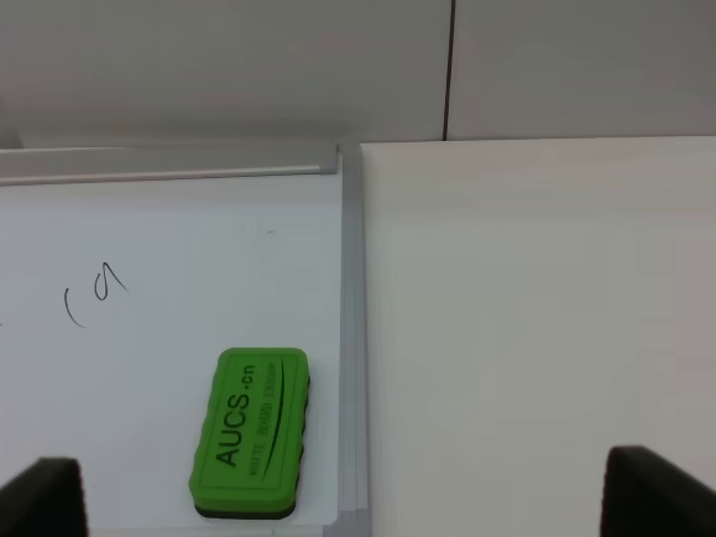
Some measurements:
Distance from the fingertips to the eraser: 313 mm.
